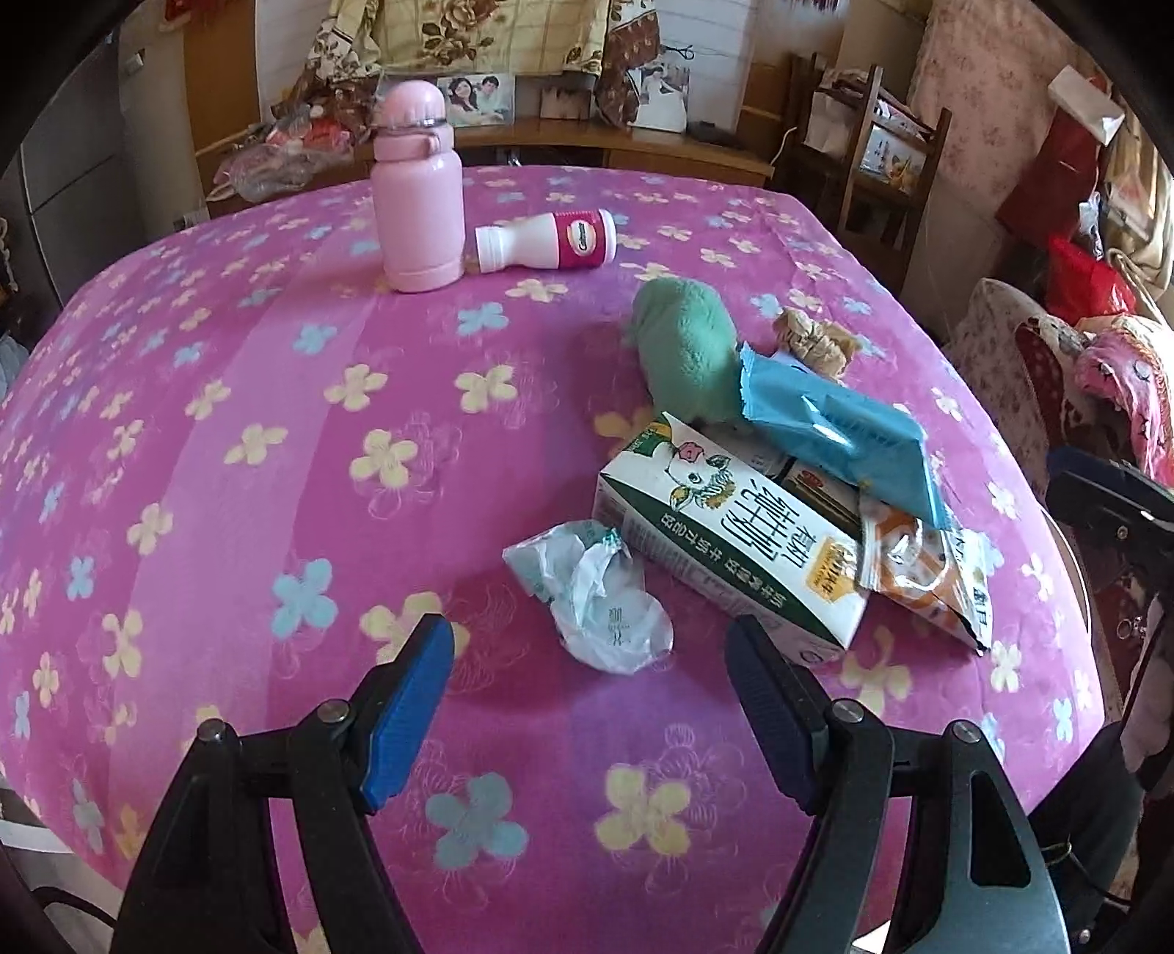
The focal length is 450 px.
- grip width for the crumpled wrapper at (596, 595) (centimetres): 6.1
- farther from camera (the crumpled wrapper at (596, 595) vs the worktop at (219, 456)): worktop
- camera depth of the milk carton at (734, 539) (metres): 0.161
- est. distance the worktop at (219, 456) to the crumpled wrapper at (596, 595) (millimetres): 240
